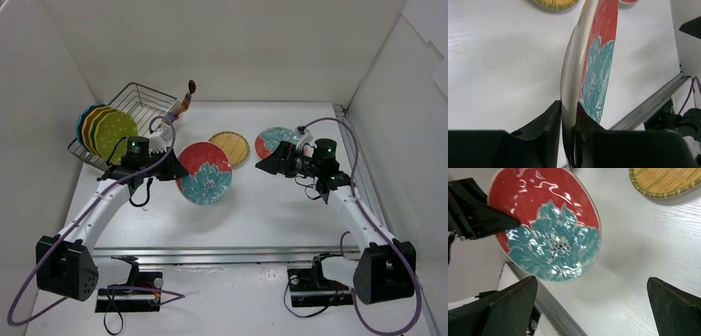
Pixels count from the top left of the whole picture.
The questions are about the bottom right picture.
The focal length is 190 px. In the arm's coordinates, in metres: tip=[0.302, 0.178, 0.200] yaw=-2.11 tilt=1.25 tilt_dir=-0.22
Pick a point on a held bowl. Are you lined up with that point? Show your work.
Held bowl: pixel (547, 219)
Going straight down, the gripper lands at: (682, 291)
Offset right in the picture ≈ -0.149 m
Offset up in the picture ≈ 0.120 m
Picture right, in the arm's axes = (cos(yaw), sin(yaw)) = (cos(-2.11), sin(-2.11)) = (-0.513, -0.858)
Picture up, in the arm's axes = (-sin(yaw), cos(yaw)) = (0.858, -0.513)
Move = offset right × picture right + offset up × picture up = -0.149 × (-0.513, -0.858) + 0.120 × (0.858, -0.513) = (0.179, 0.066) m
Goal = tip + move = (0.302, 0.178) + (0.179, 0.066) = (0.481, 0.244) m
Distance to move = √(0.179² + 0.066²) = 0.191 m
Lined up (within 0.02 m)? 0.191 ≥ 0.02, so no
